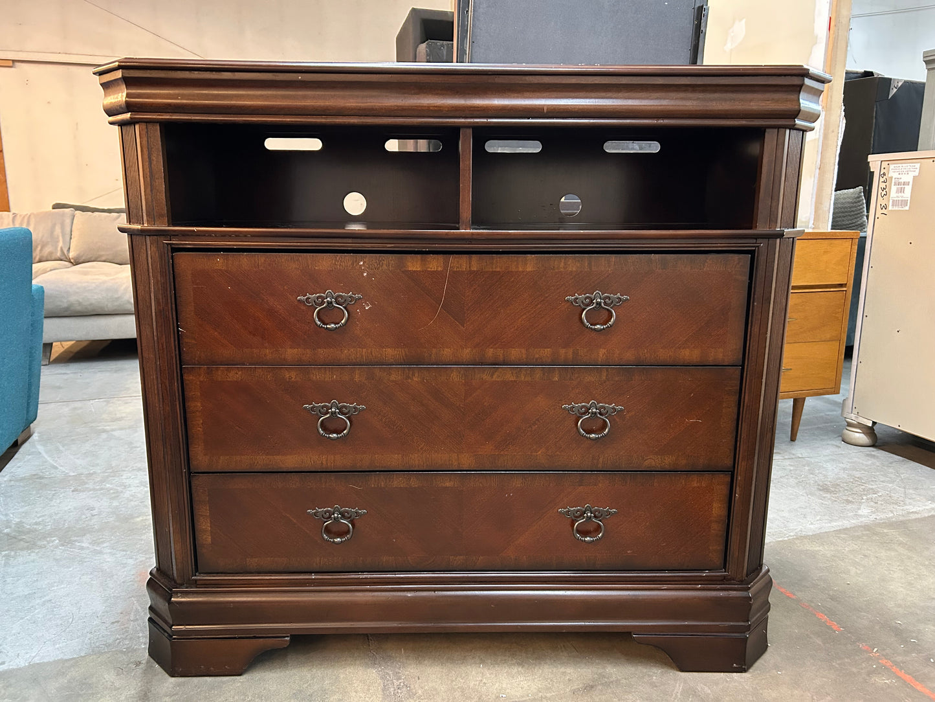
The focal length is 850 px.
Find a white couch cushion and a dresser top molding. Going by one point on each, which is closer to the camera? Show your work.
White couch cushion: pixel (88, 290), depth ≈ 389.9 cm
Dresser top molding: pixel (459, 92), depth ≈ 137.3 cm
Depths: 137.3 < 389.9
Answer: dresser top molding
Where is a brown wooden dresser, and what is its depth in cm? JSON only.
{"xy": [461, 346], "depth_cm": 146.7}
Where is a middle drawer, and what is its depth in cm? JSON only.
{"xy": [460, 418], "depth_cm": 149.3}
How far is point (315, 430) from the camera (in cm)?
149.0
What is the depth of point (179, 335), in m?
1.445
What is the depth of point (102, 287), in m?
3.927
